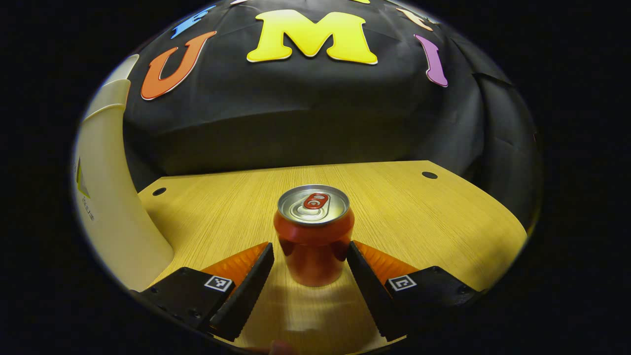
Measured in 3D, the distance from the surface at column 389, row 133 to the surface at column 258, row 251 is 48.1 centimeters.
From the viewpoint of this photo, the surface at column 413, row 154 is 49.7 centimeters away.
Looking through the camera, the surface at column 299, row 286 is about 13.2 centimeters away.
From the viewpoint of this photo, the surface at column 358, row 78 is 30.8 centimeters away.
